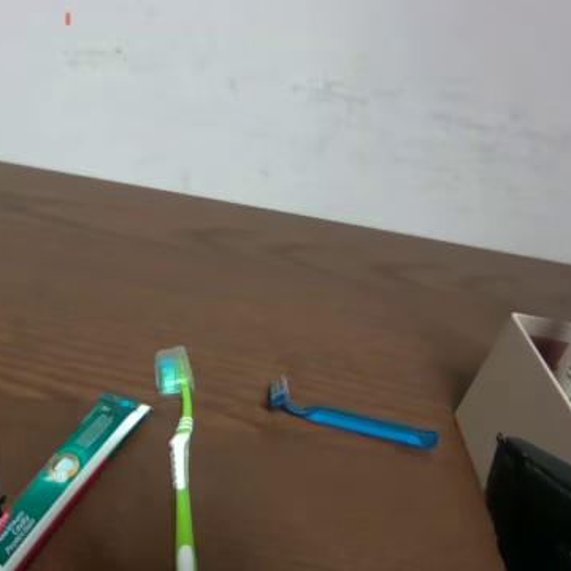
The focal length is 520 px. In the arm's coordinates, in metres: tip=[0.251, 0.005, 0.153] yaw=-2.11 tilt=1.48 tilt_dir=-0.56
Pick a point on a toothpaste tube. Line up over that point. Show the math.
Toothpaste tube: pixel (64, 478)
Going straight down, the gripper lands: below the image
Gap right in the image: about -0.055 m
Gap up in the image: about 0.101 m
Image right, in the arm's axes = (cos(yaw), sin(yaw)) = (cos(-2.11), sin(-2.11)) = (-0.513, -0.858)
Image up, in the arm's axes = (-sin(yaw), cos(yaw)) = (0.858, -0.513)
Move = gap right * image right + gap up * image up = -0.055 * (-0.513, -0.858) + 0.101 * (0.858, -0.513) = (0.115, -0.005) m
New position = tip + move = (0.251, 0.005) + (0.115, -0.005) = (0.366, 0.000) m
Distance to move = sqrt(0.115^2 + (-0.005)^2) = 0.115 m
Lined up before moving (within 0.02 m)? 0.115 >= 0.02, so no
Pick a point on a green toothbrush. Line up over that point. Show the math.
Green toothbrush: pixel (184, 462)
Going straight down, the gripper lands: below the image
Gap right in the image: about 0.005 m
Gap up in the image: about 0.129 m
Image right, in the arm's axes = (cos(yaw), sin(yaw)) = (cos(-2.11), sin(-2.11)) = (-0.513, -0.858)
Image up, in the arm's axes = (-sin(yaw), cos(yaw)) = (0.858, -0.513)
Move = gap right * image right + gap up * image up = 0.005 * (-0.513, -0.858) + 0.129 * (0.858, -0.513) = (0.108, -0.070) m
New position = tip + move = (0.251, 0.005) + (0.108, -0.070) = (0.359, -0.065) m
Distance to move = sqrt(0.108^2 + (-0.070)^2) = 0.129 m
Lined up before moving (within 0.02 m)? 0.129 >= 0.02, so no
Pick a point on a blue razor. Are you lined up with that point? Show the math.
Blue razor: pixel (357, 419)
Going straight down, the gripper lands: below the image
Gap right in the image: about 0.114 m
Gap up in the image: about 0.176 m
Image right, in the arm's axes = (cos(yaw), sin(yaw)) = (cos(-2.11), sin(-2.11)) = (-0.513, -0.858)
Image up, in the arm's axes = (-sin(yaw), cos(yaw)) = (0.858, -0.513)
Move = gap right * image right + gap up * image up = 0.114 * (-0.513, -0.858) + 0.176 * (0.858, -0.513) = (0.093, -0.188) m
New position = tip + move = (0.251, 0.005) + (0.093, -0.188) = (0.344, -0.183) m
Distance to move = sqrt(0.093^2 + (-0.188)^2) = 0.210 m
Lined up (within 0.02 m)? 0.210 >= 0.02, so no
